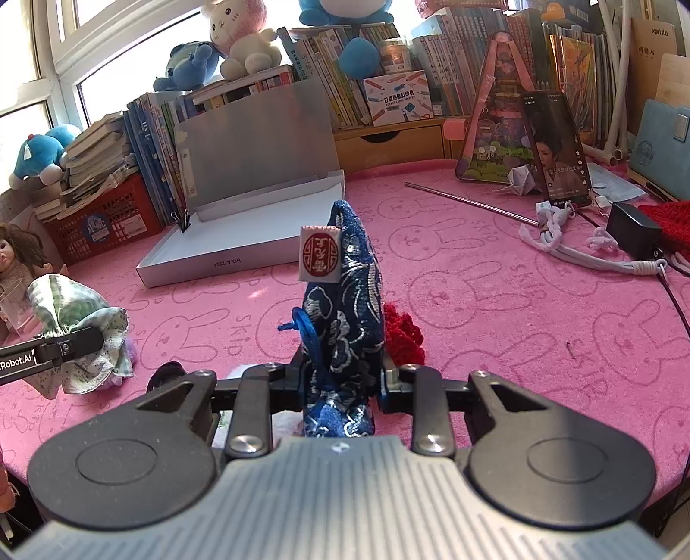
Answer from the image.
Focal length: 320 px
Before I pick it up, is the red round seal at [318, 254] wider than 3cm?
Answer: No.
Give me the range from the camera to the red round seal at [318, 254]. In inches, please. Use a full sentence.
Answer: Relative to the camera, the red round seal at [318, 254] sits at a depth of 4.2in.
